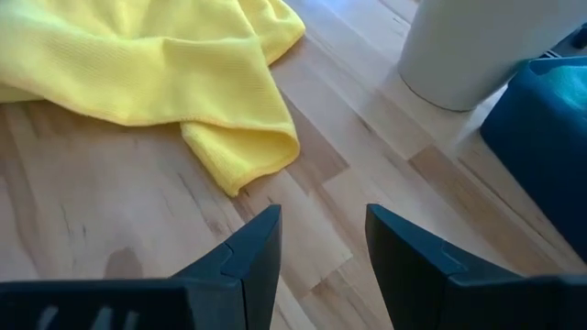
**Looking at this photo, what's the depth of the spot at (x=334, y=177)? (Unit: millimetres)**
Approx. 210 millimeters.

**Depth to the spot at (x=206, y=70), please. (Unit: millimetres)**
Approx. 213 millimeters.

**From where this photo was taken, how far away is the spot at (x=159, y=266)? (Unit: millimetres)**
Approx. 154 millimeters.

